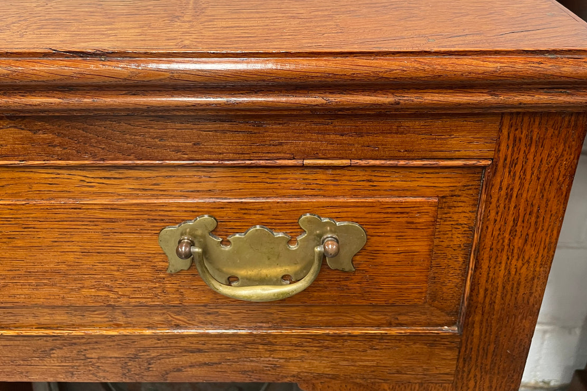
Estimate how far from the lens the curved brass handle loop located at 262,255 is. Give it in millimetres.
~467 millimetres

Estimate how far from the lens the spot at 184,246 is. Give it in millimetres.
~450 millimetres

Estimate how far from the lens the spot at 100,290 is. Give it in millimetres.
~483 millimetres

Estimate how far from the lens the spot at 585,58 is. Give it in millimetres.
~391 millimetres

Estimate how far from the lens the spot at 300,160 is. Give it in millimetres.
~437 millimetres

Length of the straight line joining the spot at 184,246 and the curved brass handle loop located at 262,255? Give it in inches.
~2.0 inches

